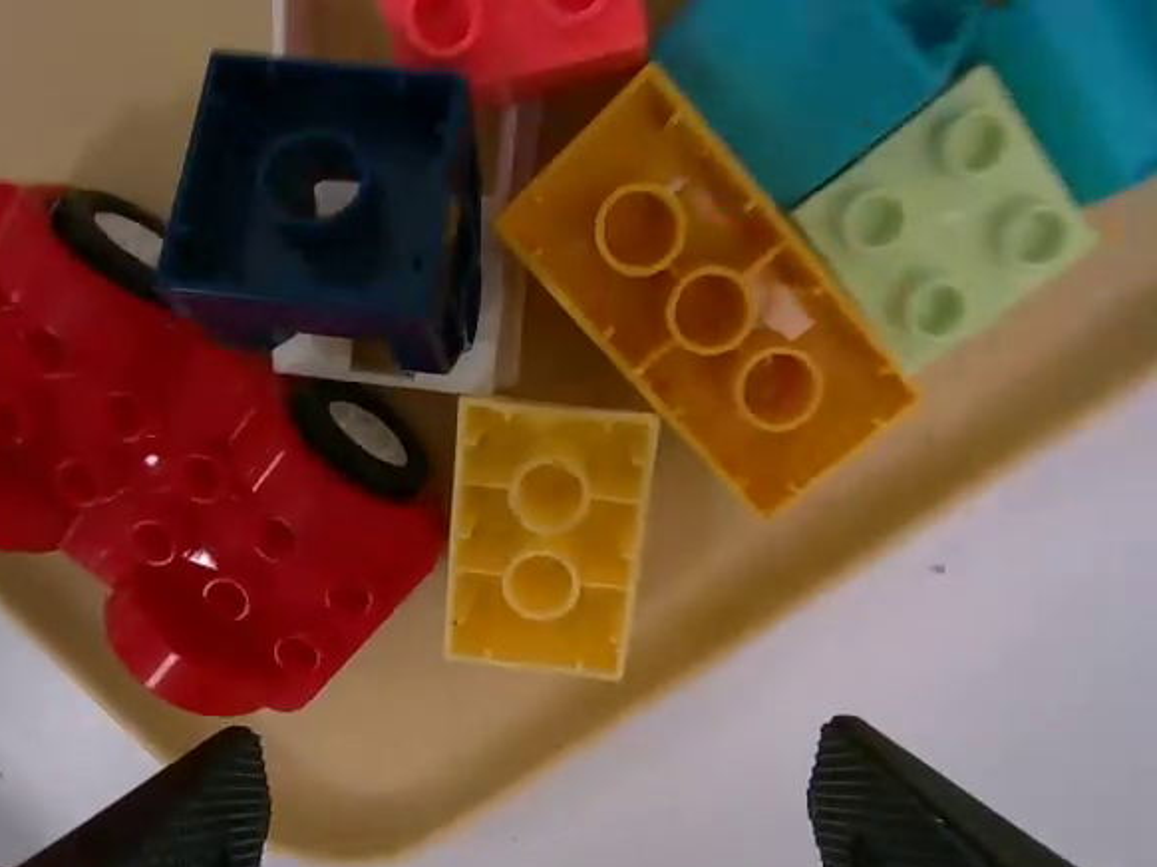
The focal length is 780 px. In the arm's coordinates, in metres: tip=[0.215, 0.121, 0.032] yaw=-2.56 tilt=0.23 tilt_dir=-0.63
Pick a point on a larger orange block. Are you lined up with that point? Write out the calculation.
Larger orange block: pixel (718, 261)
Going straight down, the gripper lands at: (560, 626)
Offset right in the image ≈ 0.023 m
Offset up in the image ≈ 0.061 m
Image right, in the arm's axes = (cos(yaw), sin(yaw)) = (cos(-2.56), sin(-2.56)) = (-0.836, -0.549)
Image up, in the arm's axes = (-sin(yaw), cos(yaw)) = (0.549, -0.836)
Move = offset right × image right + offset up × image up = 0.023 × (-0.836, -0.549) + 0.061 × (0.549, -0.836) = (0.014, -0.064) m
Target = tip + move = (0.215, 0.121) + (0.014, -0.064) = (0.229, 0.057) m
Distance to move = √(0.014² + (-0.064)²) = 0.066 m
Lined up (within 0.02 m)? 0.066 ≥ 0.02, so no
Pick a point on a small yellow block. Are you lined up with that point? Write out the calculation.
Small yellow block: pixel (549, 535)
Going straight down, the gripper lands at: (560, 626)
Offset right in the image ≈ -0.003 m
Offset up in the image ≈ 0.016 m
Image right, in the arm's axes = (cos(yaw), sin(yaw)) = (cos(-2.56), sin(-2.56)) = (-0.836, -0.549)
Image up, in the arm's axes = (-sin(yaw), cos(yaw)) = (0.549, -0.836)
Move = offset right × image right + offset up × image up = -0.003 × (-0.836, -0.549) + 0.016 × (0.549, -0.836) = (0.011, -0.012) m
Target = tip + move = (0.215, 0.121) + (0.011, -0.012) = (0.226, 0.109) m
Distance to move = √(0.011² + (-0.012)²) = 0.016 m
Lined up (within 0.02 m)? 0.016 < 0.02, so yes
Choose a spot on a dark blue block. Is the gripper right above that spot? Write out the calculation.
Dark blue block: pixel (241, 297)
Going straight down, the gripper lands at: (560, 626)
Offset right in the image ≈ -0.038 m
Offset up in the image ≈ 0.056 m
Image right, in the arm's axes = (cos(yaw), sin(yaw)) = (cos(-2.56), sin(-2.56)) = (-0.836, -0.549)
Image up, in the arm's axes = (-sin(yaw), cos(yaw)) = (0.549, -0.836)
Move = offset right × image right + offset up × image up = -0.038 × (-0.836, -0.549) + 0.056 × (0.549, -0.836) = (0.063, -0.026) m
Target = tip + move = (0.215, 0.121) + (0.063, -0.026) = (0.278, 0.095) m
Distance to move = √(0.063² + (-0.026)²) = 0.068 m
Lined up (within 0.02 m)? 0.068 ≥ 0.02, so no
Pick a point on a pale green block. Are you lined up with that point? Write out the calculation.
Pale green block: pixel (969, 191)
Going straight down, the gripper lands at: (560, 626)
Offset right in the image ≈ 0.058 m
Offset up in the image ≈ 0.070 m
Image right, in the arm's axes = (cos(yaw), sin(yaw)) = (cos(-2.56), sin(-2.56)) = (-0.836, -0.549)
Image up, in the arm's axes = (-sin(yaw), cos(yaw)) = (0.549, -0.836)
Move = offset right × image right + offset up × image up = 0.058 × (-0.836, -0.549) + 0.070 × (0.549, -0.836) = (-0.010, -0.090) m
Target = tip + move = (0.215, 0.121) + (-0.010, -0.090) = (0.205, 0.031) m
Distance to move = √((-0.010)² + (-0.090)²) = 0.091 m
Lined up (within 0.02 m)? 0.091 ≥ 0.02, so no
